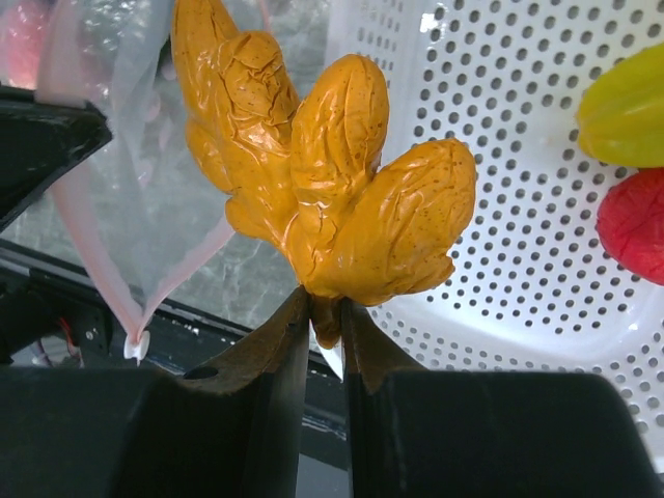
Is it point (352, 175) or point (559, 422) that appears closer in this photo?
point (559, 422)

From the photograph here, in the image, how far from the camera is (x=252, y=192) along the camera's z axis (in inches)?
5.21

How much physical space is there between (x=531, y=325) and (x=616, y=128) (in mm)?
158

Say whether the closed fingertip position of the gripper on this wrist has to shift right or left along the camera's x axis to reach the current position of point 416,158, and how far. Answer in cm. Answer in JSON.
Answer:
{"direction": "right", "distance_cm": 2.5}

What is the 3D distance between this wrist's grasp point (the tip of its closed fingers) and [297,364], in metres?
0.049

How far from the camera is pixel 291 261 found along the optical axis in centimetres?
13.6

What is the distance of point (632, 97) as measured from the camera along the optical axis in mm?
197

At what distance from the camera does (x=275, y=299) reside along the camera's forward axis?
38.2 centimetres

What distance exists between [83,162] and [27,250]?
0.400 meters

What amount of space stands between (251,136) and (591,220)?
0.240 metres

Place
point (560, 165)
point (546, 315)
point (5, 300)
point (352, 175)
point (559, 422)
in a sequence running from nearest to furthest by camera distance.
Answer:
point (559, 422) → point (352, 175) → point (560, 165) → point (546, 315) → point (5, 300)

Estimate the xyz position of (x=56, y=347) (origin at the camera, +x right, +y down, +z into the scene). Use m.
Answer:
(-0.354, 0.125, 0.503)

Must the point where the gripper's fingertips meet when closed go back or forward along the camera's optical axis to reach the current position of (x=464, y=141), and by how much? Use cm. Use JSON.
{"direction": "forward", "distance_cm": 12.4}

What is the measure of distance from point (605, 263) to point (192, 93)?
0.274 meters

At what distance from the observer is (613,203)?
0.228m

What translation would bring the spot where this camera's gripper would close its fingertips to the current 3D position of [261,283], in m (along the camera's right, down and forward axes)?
(-0.068, 0.016, 0.231)

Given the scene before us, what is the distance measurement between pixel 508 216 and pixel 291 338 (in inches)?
9.05

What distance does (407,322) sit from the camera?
12.84 inches

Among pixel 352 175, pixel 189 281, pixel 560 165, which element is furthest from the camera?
pixel 189 281

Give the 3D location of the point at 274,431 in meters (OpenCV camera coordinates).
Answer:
(-0.012, 0.032, 0.071)

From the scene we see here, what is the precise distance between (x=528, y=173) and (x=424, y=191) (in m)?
0.198

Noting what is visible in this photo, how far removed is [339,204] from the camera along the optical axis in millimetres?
115

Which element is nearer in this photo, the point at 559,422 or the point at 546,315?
the point at 559,422

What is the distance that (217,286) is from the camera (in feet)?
1.312

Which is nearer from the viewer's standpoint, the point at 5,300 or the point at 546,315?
the point at 546,315

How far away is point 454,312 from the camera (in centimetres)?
32.2

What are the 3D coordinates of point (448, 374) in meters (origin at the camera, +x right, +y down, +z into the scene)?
(0.009, 0.011, 0.034)
